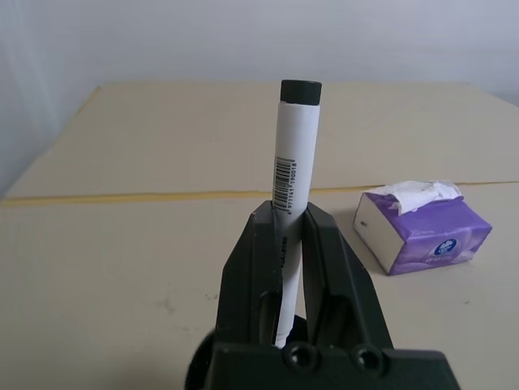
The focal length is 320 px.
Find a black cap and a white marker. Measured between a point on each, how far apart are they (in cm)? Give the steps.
Black cap: at (296, 91), depth ≈ 10.7 cm
White marker: at (298, 111), depth ≈ 10.9 cm
Gap across the image ≈ 0.7 cm
Depth gap = 10.9 - 10.7 = 0.2 cm
Distance = √(gap across the image² + depth gap²) = √(0.7² + 0.2²) = 0.7 cm
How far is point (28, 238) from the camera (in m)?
0.392
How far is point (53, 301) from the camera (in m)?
0.323
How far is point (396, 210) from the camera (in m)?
0.355
